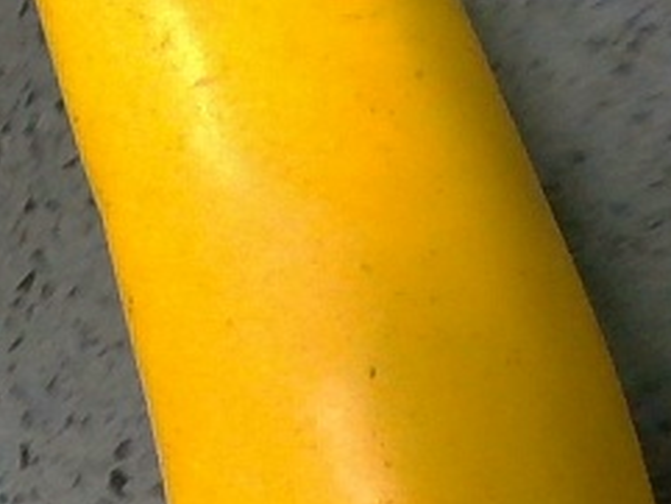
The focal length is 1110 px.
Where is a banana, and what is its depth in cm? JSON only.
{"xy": [343, 413], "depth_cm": 7.7}
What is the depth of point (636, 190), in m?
0.133
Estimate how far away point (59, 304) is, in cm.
13.7
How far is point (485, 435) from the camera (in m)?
0.077
